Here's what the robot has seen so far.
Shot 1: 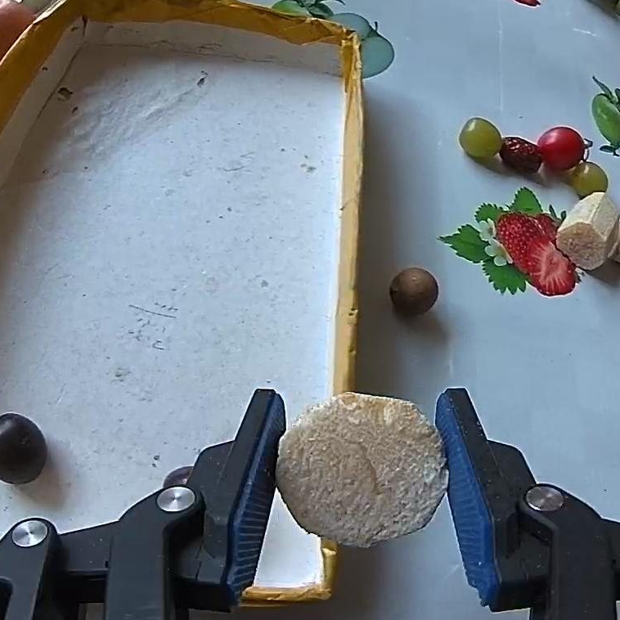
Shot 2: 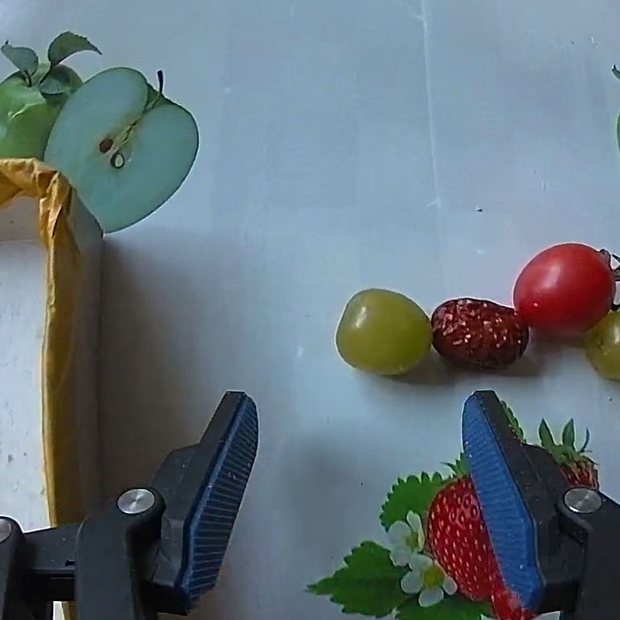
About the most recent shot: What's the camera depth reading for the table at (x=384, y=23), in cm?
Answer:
17.3
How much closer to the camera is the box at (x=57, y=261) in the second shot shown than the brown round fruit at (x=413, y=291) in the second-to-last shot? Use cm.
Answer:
11.6
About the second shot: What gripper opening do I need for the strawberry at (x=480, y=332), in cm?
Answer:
2.1
